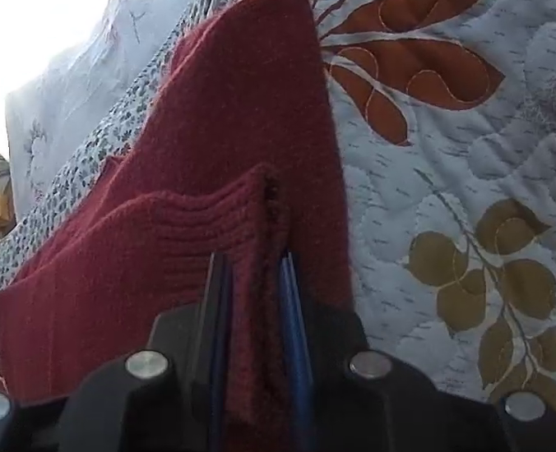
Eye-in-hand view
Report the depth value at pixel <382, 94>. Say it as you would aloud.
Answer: Eighteen centimetres
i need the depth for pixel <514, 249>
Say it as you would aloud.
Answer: Seventeen centimetres
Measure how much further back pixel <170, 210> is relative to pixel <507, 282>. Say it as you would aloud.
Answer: Three centimetres
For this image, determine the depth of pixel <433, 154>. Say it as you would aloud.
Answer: Eighteen centimetres
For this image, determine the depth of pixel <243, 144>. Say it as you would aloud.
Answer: Eighteen centimetres
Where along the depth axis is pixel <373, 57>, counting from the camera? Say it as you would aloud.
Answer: Eighteen centimetres
